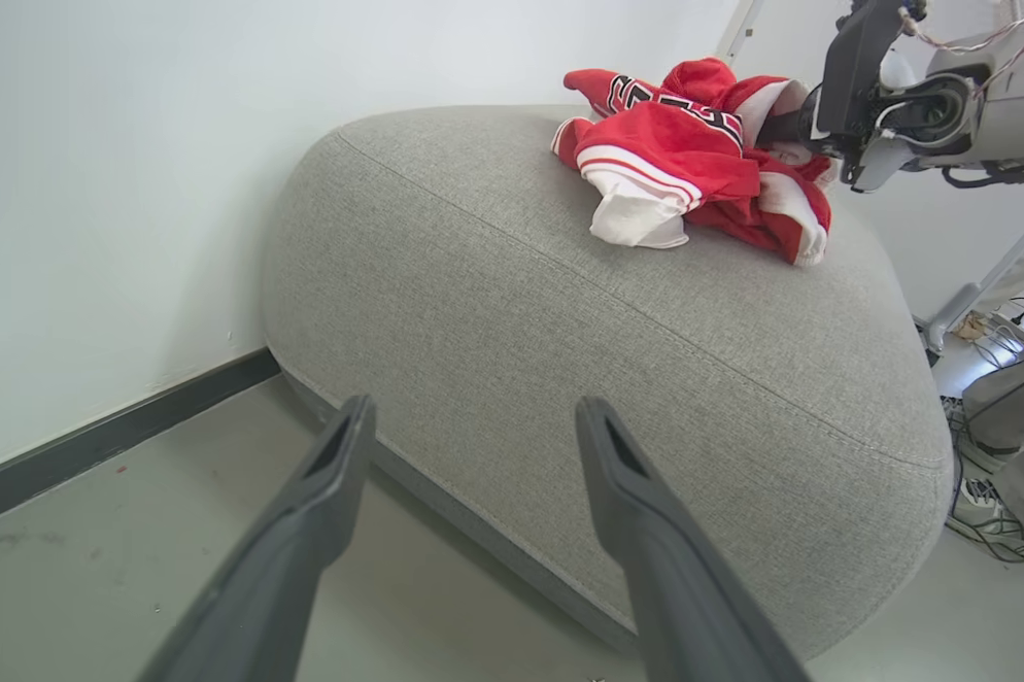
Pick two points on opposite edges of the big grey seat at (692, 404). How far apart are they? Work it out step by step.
True size ≈ 52.2 cm
Endpoints: (263, 264), (951, 489)
Size in the image = √((951 − 263)² + (489 − 264)²) = 724 px
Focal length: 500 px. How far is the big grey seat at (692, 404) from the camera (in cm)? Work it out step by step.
Depth = focal length × true size / size in the image = 500 × 52.2 / 724 = 36.0 cm
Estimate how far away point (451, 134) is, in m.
0.40
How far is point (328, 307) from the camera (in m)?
0.41
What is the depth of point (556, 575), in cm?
39.7
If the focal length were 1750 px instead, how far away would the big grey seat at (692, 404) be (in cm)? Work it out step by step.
Depth = focal length × true size / size in the image = 1750 × 52.2 / 724 = 126.2 cm
